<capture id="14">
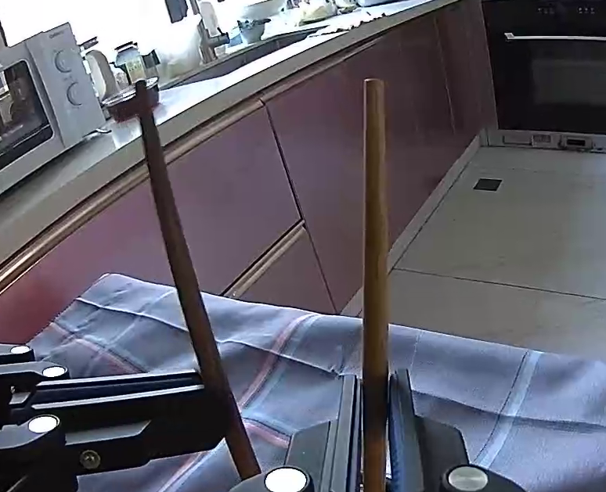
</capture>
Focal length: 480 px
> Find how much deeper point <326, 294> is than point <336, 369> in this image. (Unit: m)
0.964
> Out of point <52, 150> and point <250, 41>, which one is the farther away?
point <250, 41>
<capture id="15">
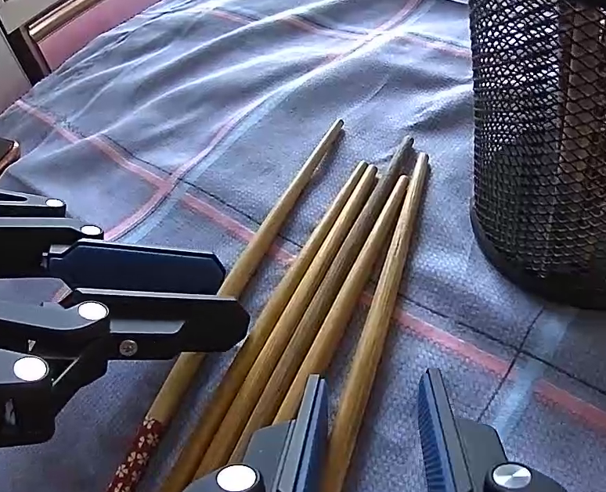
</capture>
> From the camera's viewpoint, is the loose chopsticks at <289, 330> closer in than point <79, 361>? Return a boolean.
false
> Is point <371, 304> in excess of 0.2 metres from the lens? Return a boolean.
false
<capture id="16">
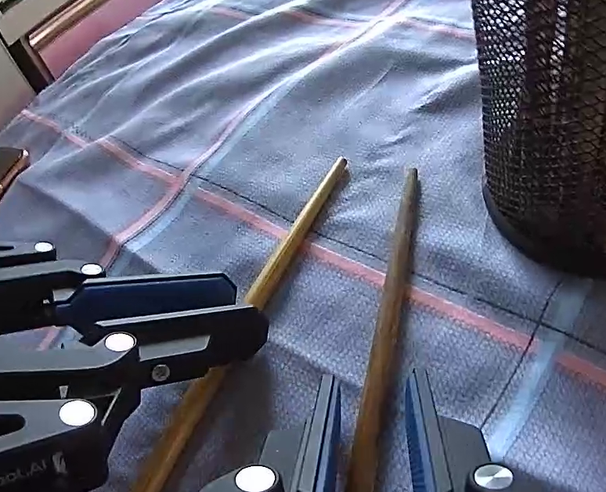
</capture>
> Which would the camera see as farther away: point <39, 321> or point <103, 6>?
point <103, 6>
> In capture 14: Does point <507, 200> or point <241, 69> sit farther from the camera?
point <507, 200>
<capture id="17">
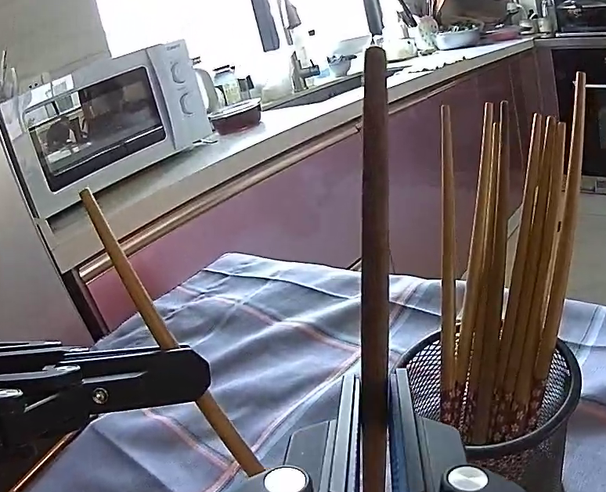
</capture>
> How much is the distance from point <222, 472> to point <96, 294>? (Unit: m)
0.492
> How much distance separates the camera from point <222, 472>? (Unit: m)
0.311
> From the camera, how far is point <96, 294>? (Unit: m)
0.715
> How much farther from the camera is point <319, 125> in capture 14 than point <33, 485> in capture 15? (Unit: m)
1.049
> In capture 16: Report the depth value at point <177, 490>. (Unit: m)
0.129
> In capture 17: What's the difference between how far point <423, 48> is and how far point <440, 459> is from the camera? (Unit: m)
1.956
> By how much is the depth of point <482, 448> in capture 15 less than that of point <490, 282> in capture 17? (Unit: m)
0.139
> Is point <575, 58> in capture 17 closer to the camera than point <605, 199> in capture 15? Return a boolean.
false
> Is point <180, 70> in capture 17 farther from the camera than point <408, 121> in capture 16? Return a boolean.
true
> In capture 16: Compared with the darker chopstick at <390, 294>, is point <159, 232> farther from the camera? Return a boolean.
true
